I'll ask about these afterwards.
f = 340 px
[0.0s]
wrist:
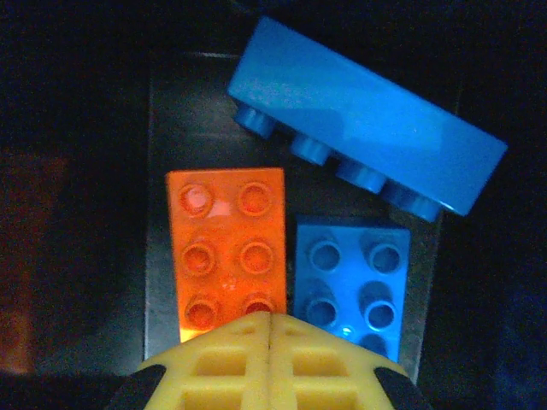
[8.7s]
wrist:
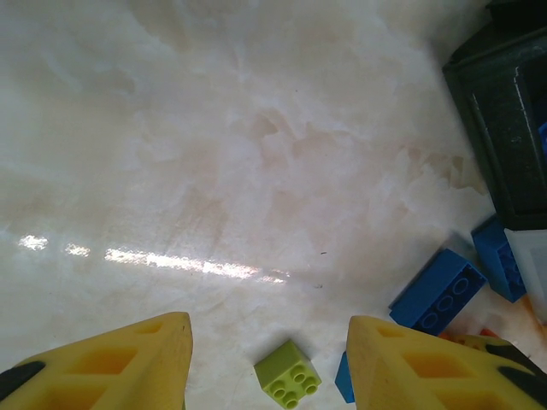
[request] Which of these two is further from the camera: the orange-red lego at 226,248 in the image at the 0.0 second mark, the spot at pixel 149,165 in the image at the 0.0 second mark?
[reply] the spot at pixel 149,165 in the image at the 0.0 second mark
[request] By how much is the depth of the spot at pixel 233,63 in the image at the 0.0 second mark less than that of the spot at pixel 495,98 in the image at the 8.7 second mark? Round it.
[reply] 2 inches
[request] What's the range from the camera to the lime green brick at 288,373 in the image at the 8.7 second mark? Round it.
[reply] approx. 8 inches
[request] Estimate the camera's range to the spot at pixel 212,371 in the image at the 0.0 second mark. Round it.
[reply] approx. 3 inches
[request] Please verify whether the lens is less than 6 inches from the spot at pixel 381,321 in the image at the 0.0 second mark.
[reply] yes
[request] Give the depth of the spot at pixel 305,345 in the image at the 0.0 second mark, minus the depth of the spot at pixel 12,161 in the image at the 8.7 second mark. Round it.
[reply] -3 inches
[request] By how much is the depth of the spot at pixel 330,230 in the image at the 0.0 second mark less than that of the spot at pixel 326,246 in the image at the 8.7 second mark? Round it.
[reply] 4 inches
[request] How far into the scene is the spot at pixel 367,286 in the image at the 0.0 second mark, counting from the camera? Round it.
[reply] approx. 4 inches
